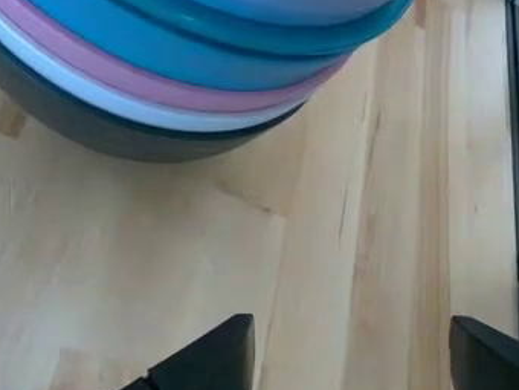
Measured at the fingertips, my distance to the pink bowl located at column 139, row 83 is 9 cm.
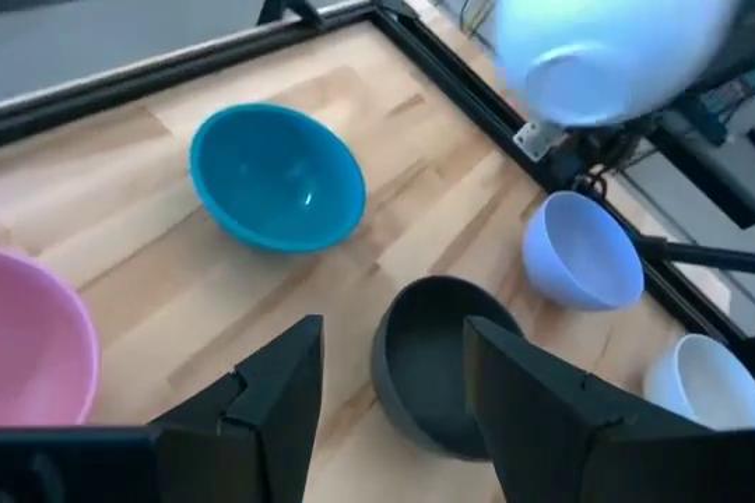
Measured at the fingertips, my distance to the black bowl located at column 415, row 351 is 31 cm.
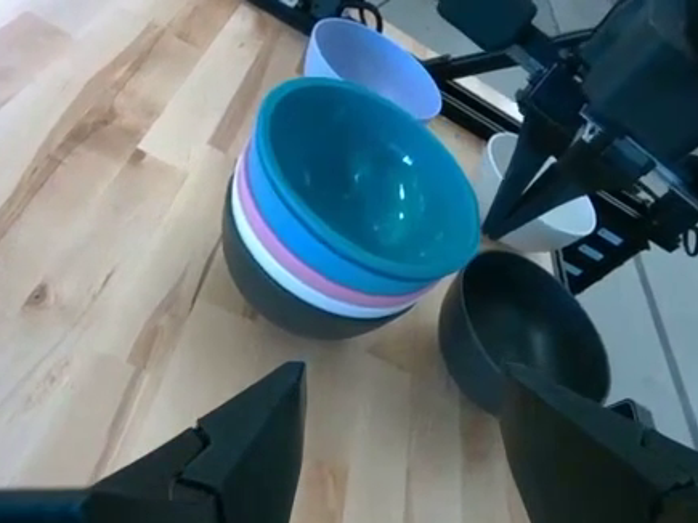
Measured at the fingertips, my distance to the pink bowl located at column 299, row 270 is 19 cm.
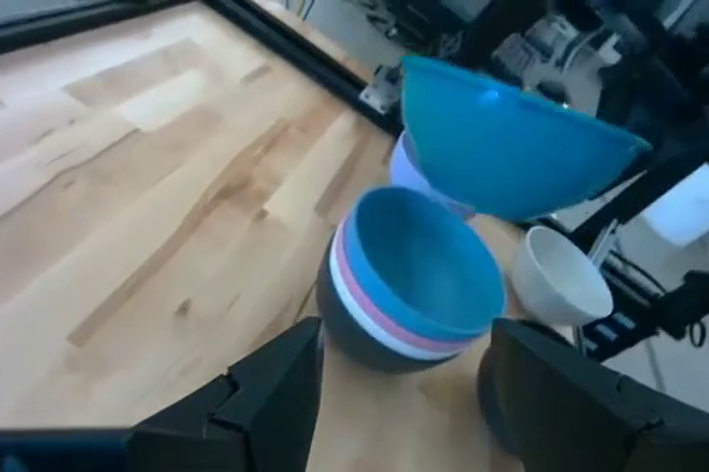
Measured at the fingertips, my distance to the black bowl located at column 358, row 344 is 26 cm.
